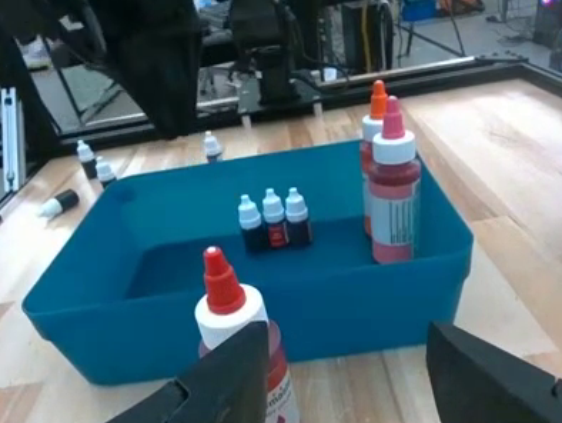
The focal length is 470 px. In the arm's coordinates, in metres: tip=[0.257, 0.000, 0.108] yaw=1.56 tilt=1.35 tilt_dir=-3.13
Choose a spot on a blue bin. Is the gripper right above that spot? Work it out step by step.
Blue bin: at (325, 277)
Where the gripper would land: below the image
Error right in the image: about -0.004 m
Error up in the image: about 0.112 m
Image right, in the arm's axes = (cos(yaw), sin(yaw)) = (cos(1.56), sin(1.56)) = (0.011, 1.000)
Image up, in the arm's axes = (-sin(yaw), cos(yaw)) = (-1.000, 0.011)
Move = error right * image right + error up * image up = -0.004 * (0.011, 1.000) + 0.112 * (-1.000, 0.011) = (-0.112, -0.003) m
Target = tip + move = (0.257, 0.000) + (-0.112, -0.003) = (0.145, -0.003) m
Length of the move = sqrt((-0.112)^2 + (-0.003)^2) = 0.112 m
Lined up (within 0.02 m)? 0.112 >= 0.02, so no
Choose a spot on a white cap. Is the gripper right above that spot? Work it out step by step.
White cap: at (297, 212)
Where the gripper would land: below the image
Error right in the image: about -0.024 m
Error up in the image: about 0.248 m
Image right, in the arm's axes = (cos(yaw), sin(yaw)) = (cos(1.56), sin(1.56)) = (0.011, 1.000)
Image up, in the arm's axes = (-sin(yaw), cos(yaw)) = (-1.000, 0.011)
Move = error right * image right + error up * image up = -0.024 * (0.011, 1.000) + 0.248 * (-1.000, 0.011) = (-0.248, -0.021) m
Target = tip + move = (0.257, 0.000) + (-0.248, -0.021) = (0.009, -0.021) m
Length of the move = sqrt((-0.248)^2 + (-0.021)^2) = 0.249 m
Lined up (within 0.02 m)? 0.249 >= 0.02, so no
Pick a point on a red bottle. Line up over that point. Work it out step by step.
Red bottle: at (395, 167)
Where the gripper would land: below the image
Error right in the image: about 0.046 m
Error up in the image: about 0.202 m
Image right, in the arm's axes = (cos(yaw), sin(yaw)) = (cos(1.56), sin(1.56)) = (0.011, 1.000)
Image up, in the arm's axes = (-sin(yaw), cos(yaw)) = (-1.000, 0.011)
Move = error right * image right + error up * image up = 0.046 * (0.011, 1.000) + 0.202 * (-1.000, 0.011) = (-0.201, 0.048) m
Target = tip + move = (0.257, 0.000) + (-0.201, 0.048) = (0.056, 0.048) m
Length of the move = sqrt((-0.201)^2 + 0.048^2) = 0.207 m
Lined up before the move (within 0.02 m)? 0.207 >= 0.02, so no
